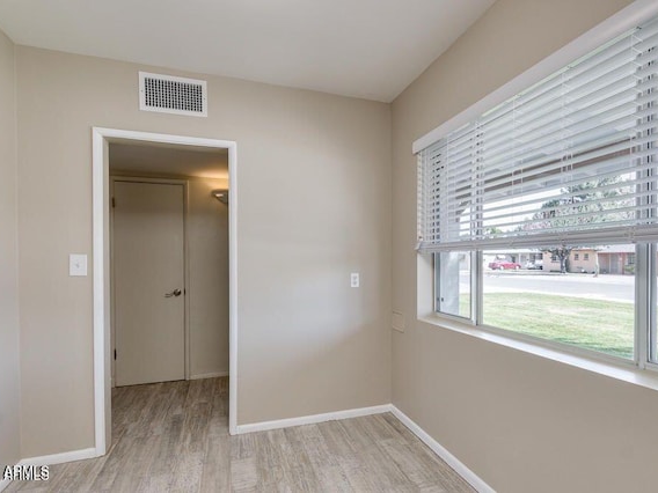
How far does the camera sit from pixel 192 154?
321 centimetres

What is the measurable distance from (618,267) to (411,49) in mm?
1673

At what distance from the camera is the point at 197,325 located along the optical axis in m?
3.96

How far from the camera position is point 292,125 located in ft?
8.96

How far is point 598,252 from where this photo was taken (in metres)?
1.47

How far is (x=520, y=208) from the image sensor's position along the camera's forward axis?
1761 mm

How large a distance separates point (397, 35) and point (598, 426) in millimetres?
2140

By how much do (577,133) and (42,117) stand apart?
9.58ft

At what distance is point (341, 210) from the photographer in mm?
2838

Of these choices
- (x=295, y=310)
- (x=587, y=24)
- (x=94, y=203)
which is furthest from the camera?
(x=295, y=310)

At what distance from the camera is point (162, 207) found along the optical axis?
12.7 ft

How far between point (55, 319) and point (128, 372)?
1746 mm

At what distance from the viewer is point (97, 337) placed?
2311 millimetres

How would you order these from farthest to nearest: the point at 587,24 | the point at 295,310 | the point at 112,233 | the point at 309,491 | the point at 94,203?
the point at 112,233 > the point at 295,310 > the point at 94,203 > the point at 309,491 > the point at 587,24

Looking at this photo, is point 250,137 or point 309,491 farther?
point 250,137

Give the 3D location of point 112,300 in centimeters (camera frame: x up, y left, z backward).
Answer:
(-56, 223, -373)

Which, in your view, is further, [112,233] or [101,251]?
[112,233]

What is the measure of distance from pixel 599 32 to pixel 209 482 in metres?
2.80

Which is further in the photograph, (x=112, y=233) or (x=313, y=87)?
(x=112, y=233)

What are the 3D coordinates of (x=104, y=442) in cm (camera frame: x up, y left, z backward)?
(-126, 143, -232)

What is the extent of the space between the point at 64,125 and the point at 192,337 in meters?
2.42

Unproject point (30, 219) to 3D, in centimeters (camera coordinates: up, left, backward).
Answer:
(17, 181, -221)

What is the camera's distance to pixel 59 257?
7.40 feet
